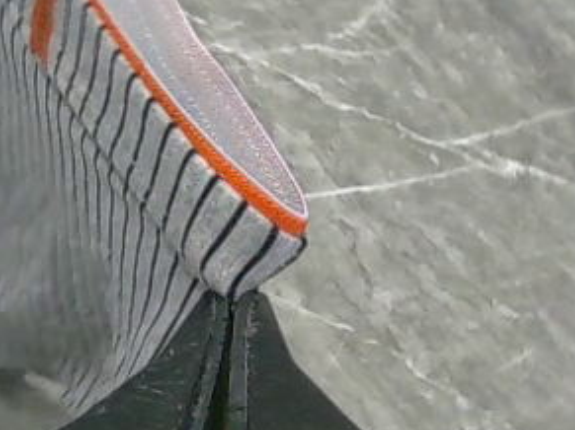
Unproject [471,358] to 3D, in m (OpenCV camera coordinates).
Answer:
(0.104, 0.081, 0.443)

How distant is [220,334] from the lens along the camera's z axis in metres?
0.119

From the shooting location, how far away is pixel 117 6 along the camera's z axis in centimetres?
16.1

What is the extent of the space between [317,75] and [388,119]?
54mm

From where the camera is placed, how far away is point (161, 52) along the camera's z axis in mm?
162

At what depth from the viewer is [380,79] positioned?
517mm

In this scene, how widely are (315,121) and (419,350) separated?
15.4cm

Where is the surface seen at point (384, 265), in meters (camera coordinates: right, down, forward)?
(0.056, 0.029, 0.454)

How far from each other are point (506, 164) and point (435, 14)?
0.126 m

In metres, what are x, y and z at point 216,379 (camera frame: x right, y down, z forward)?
(-0.009, 0.022, 0.103)

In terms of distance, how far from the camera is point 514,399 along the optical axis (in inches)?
17.30

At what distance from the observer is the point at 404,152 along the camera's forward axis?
49.5 cm

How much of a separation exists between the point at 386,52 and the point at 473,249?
14.9 cm

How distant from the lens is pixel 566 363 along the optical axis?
0.460 metres

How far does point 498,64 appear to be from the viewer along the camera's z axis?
555mm

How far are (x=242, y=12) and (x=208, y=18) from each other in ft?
0.079

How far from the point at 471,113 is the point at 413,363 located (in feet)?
0.612

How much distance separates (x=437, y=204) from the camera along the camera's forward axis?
48.4 centimetres
